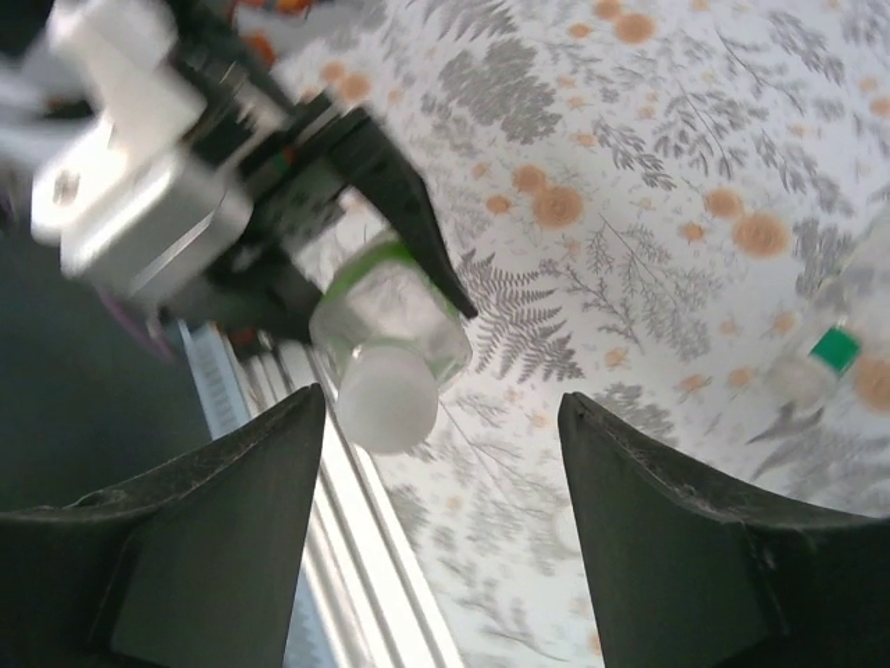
- Taking the small green cap near <839, 348> as zero, is the gripper's sideways error toward the camera's right or left?
- Left
- Someone says the small green cap near <839, 348> is farther from the camera than the white cap near <387, 397>. Are they right?
- Yes
- To line the white cap near <387, 397> up horizontally with the small green cap near <839, 348> in the image, which way should it slide, left or right?
- Right
